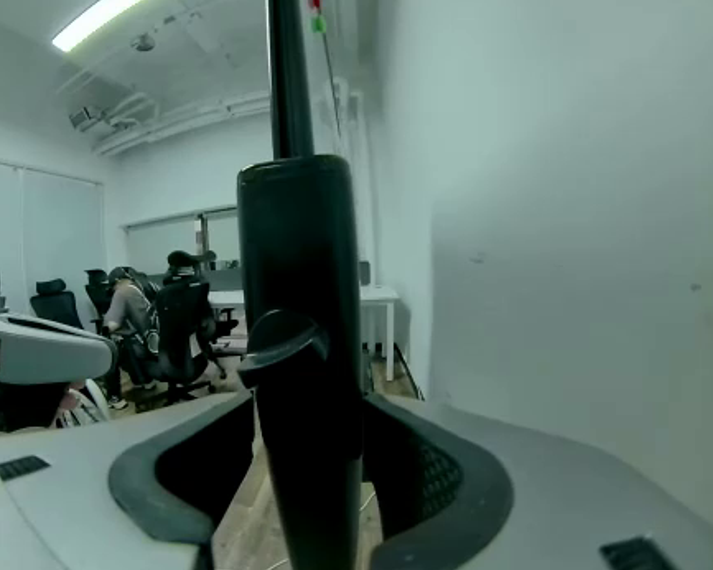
Give the depth of the spot at pixel 465,74 relative to the camera. Use m. Leave out the unit. Answer: 0.743
Find the depth of the spot at pixel 442,74. Use m. Leave out the unit. Answer: 0.918
How far does the spot at pixel 489,284 lie from the point of view of this shot, in m? Leave out the unit. Answer: 0.872
Report the depth difference of the spot at pixel 127,76 with respect to the spot at pixel 509,249. Use m. Leave out the unit. Answer: 0.887
What's the depth to the spot at pixel 193,180, in m? Leave out the unit. Answer: 2.492
Say the depth of the spot at pixel 417,297. Use m. Leave out the unit. Answer: 1.909
